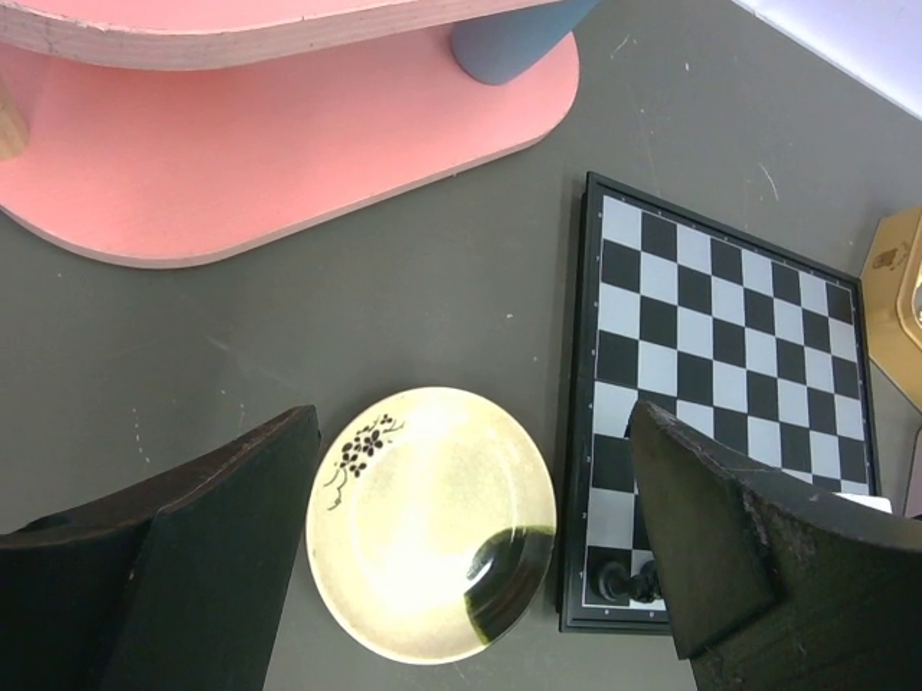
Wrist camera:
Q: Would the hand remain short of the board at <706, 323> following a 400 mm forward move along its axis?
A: Nope.
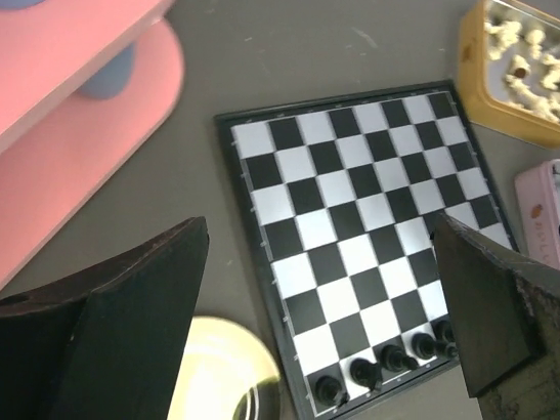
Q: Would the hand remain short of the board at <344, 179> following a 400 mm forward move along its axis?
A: Nope.
